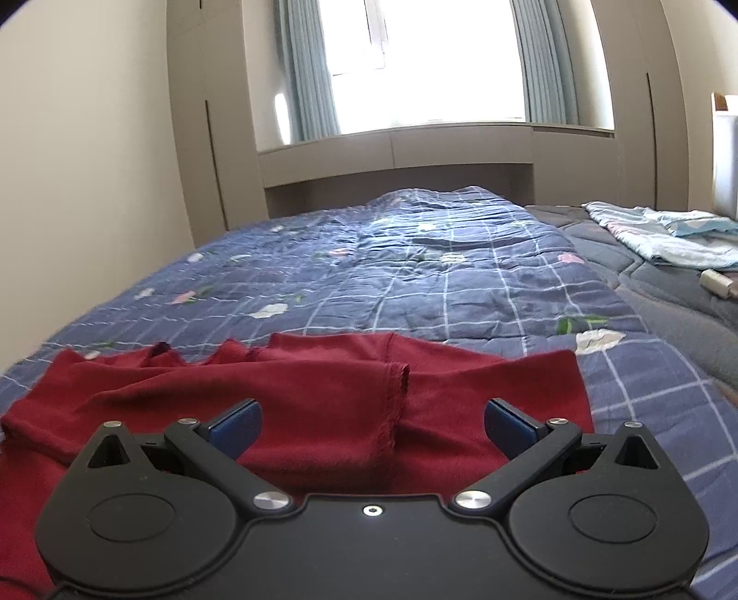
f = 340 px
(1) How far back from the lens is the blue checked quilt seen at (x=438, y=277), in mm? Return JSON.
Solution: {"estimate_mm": 422}
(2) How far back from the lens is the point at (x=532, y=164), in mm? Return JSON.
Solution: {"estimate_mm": 1403}
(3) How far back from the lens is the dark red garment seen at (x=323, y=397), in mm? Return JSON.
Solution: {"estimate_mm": 195}
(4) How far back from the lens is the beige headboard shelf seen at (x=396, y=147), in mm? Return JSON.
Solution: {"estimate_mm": 1490}
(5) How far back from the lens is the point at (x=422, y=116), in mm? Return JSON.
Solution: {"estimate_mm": 1844}
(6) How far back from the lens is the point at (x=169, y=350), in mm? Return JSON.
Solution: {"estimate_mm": 338}
